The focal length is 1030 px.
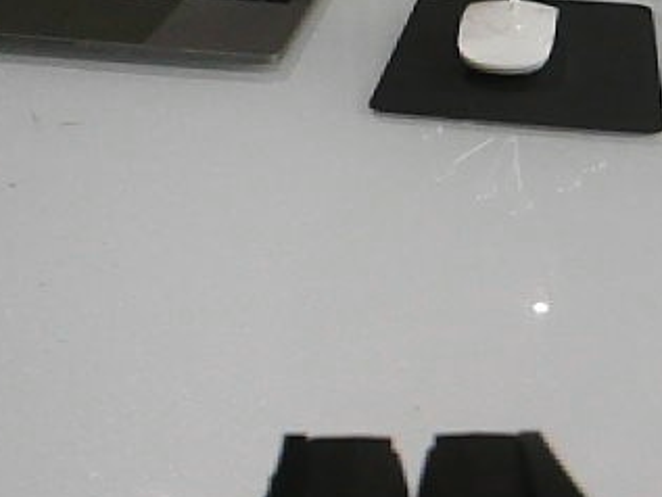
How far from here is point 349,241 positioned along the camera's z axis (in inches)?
18.20

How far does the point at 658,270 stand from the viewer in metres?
0.439

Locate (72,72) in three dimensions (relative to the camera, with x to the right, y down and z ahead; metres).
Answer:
(-0.154, -0.106, 0.627)

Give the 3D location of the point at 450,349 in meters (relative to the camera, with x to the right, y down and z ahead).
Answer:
(0.046, 0.039, 0.394)

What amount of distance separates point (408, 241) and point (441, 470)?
0.357 meters

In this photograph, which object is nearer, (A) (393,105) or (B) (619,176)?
(B) (619,176)

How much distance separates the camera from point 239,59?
630mm

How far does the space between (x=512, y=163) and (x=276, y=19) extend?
0.744ft

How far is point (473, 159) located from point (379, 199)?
6.3cm

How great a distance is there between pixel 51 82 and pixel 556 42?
1.029 feet

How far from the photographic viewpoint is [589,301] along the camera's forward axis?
1.379 feet

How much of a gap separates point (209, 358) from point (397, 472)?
11.55 inches

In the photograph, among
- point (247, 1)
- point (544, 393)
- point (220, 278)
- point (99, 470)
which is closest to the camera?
point (99, 470)

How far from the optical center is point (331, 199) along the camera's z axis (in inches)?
19.50

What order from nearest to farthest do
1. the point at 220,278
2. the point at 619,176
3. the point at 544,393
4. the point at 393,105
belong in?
the point at 544,393 < the point at 220,278 < the point at 619,176 < the point at 393,105

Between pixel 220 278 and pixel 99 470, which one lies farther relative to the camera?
pixel 220 278

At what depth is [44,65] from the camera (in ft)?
2.079

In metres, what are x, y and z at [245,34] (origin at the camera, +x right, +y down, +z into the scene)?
(-0.054, -0.136, 0.656)

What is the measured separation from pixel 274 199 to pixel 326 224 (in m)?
0.035

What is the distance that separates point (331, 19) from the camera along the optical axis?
702mm

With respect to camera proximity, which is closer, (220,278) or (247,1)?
(220,278)

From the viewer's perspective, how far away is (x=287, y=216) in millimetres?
483

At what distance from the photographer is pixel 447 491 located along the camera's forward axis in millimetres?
102
